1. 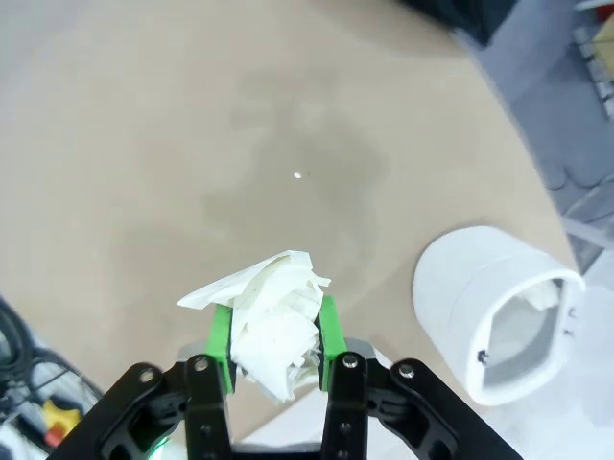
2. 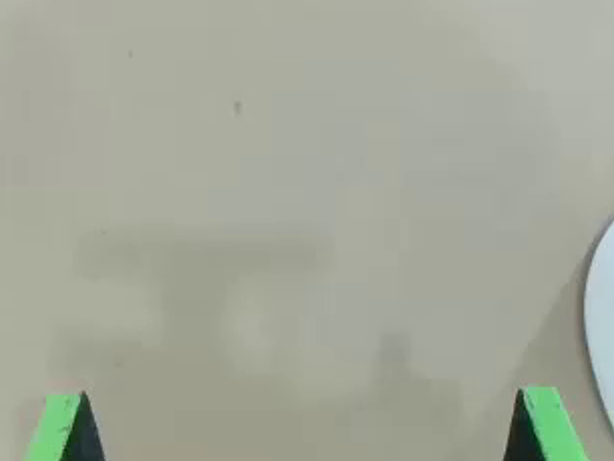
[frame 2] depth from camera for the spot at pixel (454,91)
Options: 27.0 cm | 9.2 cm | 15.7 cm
27.0 cm
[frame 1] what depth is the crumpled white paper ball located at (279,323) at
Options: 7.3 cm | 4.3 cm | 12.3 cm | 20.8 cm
12.3 cm
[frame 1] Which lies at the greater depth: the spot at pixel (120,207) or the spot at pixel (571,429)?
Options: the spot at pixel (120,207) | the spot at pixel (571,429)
the spot at pixel (571,429)
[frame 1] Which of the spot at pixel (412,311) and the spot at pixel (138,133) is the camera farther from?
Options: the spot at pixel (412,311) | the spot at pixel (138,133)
the spot at pixel (412,311)
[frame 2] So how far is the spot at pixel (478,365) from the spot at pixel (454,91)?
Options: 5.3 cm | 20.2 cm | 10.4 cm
10.4 cm
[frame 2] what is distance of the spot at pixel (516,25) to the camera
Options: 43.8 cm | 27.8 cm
27.8 cm
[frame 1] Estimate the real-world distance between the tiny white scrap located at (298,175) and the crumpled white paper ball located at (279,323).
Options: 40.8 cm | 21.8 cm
21.8 cm
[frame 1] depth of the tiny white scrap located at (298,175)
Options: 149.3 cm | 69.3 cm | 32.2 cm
32.2 cm
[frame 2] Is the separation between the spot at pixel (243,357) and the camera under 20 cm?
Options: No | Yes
No
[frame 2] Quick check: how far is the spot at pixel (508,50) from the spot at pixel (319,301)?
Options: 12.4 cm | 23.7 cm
12.4 cm
